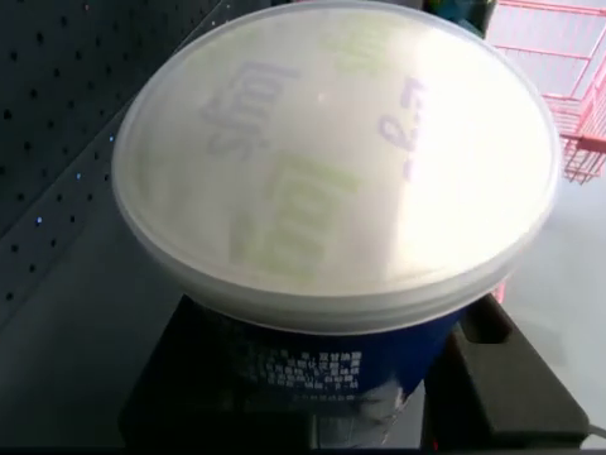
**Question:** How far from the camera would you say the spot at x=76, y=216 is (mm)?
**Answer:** Roughly 349mm.

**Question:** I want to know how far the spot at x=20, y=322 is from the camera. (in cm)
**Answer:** It's 29.9cm away.

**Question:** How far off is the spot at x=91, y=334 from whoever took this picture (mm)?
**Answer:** It's 296mm away.

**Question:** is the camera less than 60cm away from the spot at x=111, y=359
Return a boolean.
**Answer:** true

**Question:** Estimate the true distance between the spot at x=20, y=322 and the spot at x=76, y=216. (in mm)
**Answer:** 95mm or so.

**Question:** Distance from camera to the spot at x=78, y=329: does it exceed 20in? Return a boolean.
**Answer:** false

